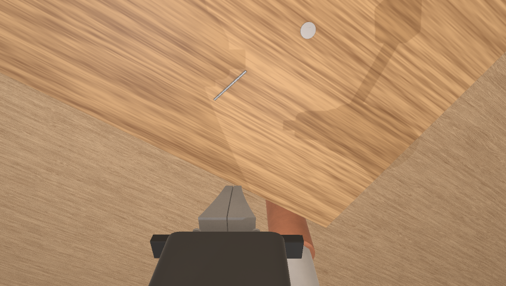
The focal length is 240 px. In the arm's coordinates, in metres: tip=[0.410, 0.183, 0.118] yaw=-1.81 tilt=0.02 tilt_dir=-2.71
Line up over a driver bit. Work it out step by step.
Driver bit: at (230, 85)
Where the gripper would land: (241, 114)
Offset right in the picture ~ -0.015 m
Offset up in the picture ~ 0.045 m
Picture right, in the arm's axes = (cos(yaw), sin(yaw)) = (cos(-1.81), sin(-1.81)) = (-0.237, -0.972)
Picture up, in the arm's axes = (-sin(yaw), cos(yaw)) = (0.972, -0.237)
Move = offset right * picture right + offset up * picture up = -0.015 * (-0.237, -0.972) + 0.045 * (0.972, -0.237) = (0.047, 0.004) m
Target = tip + move = (0.410, 0.183) + (0.047, 0.004) = (0.457, 0.187) m
Distance to move = sqrt(0.047**2 + 0.004**2) = 0.047 m
Lined up before the move (within 0.02 m)? 0.047 >= 0.02, so no
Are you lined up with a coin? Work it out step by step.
Coin: at (308, 30)
Where the gripper would land: (241, 114)
Offset right in the picture ~ 0.089 m
Offset up in the picture ~ 0.115 m
Picture right, in the arm's axes = (cos(yaw), sin(yaw)) = (cos(-1.81), sin(-1.81)) = (-0.237, -0.972)
Picture up, in the arm's axes = (-sin(yaw), cos(yaw)) = (0.972, -0.237)
Move = offset right * picture right + offset up * picture up = 0.089 * (-0.237, -0.972) + 0.115 * (0.972, -0.237) = (0.091, -0.114) m
Target = tip + move = (0.410, 0.183) + (0.091, -0.114) = (0.501, 0.069) m
Distance to move = sqrt(0.091**2 + (-0.114)**2) = 0.146 m
Lined up (within 0.02 m)? 0.146 >= 0.02, so no
